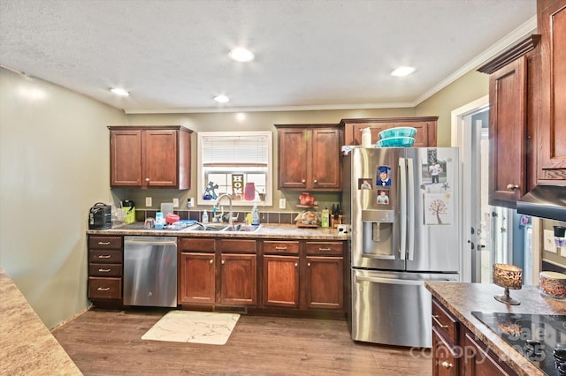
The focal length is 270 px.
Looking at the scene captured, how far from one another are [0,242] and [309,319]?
297 cm

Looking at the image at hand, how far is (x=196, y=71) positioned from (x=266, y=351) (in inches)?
104

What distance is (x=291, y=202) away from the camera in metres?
3.67

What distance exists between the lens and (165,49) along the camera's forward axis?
208 centimetres

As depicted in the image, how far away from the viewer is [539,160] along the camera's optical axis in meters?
1.22

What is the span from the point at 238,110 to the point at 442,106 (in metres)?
2.48

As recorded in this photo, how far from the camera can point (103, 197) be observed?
3441 millimetres

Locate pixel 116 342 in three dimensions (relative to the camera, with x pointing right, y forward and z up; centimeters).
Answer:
(-156, 251, -145)

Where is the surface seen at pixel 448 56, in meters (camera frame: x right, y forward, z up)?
(1.36, 2.20, 1.09)

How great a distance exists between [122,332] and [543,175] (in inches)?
137

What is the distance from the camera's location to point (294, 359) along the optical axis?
2281 millimetres

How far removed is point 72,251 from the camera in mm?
2938

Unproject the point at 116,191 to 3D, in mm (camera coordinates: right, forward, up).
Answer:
(-2287, 3670, -42)

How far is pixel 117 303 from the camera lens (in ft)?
10.3

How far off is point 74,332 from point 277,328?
202 centimetres

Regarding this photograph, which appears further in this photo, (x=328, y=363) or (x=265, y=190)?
(x=265, y=190)

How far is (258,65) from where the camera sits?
2.36 m

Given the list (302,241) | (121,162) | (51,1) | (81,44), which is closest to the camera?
(51,1)

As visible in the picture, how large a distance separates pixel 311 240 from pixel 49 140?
286 centimetres

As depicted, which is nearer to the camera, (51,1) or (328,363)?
(51,1)

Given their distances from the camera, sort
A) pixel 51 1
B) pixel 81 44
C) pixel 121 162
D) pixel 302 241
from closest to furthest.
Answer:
pixel 51 1 < pixel 81 44 < pixel 302 241 < pixel 121 162

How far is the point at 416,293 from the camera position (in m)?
2.40

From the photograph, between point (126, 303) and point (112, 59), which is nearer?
point (112, 59)
